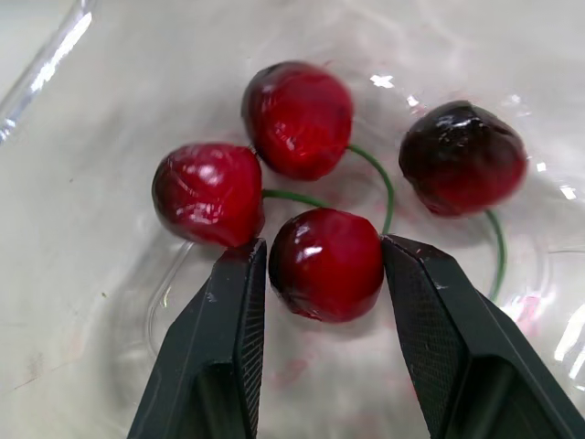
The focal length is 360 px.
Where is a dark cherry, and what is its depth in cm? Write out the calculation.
Position in the image: (463, 160)
Edge pixels: (431, 110), (494, 204)
Size in pixels = √((494 - 431)² + (204 - 110)²) = 113 px
Actual size ≈ 3.2 cm
Depth = focal length × actual size / size in pixels = 360 × 3.2 / 113 = 10.2 cm
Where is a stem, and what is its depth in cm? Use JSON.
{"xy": [390, 197], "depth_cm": 11.9}
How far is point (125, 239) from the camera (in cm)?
12.0
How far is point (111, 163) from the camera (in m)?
0.12
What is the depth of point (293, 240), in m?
0.10
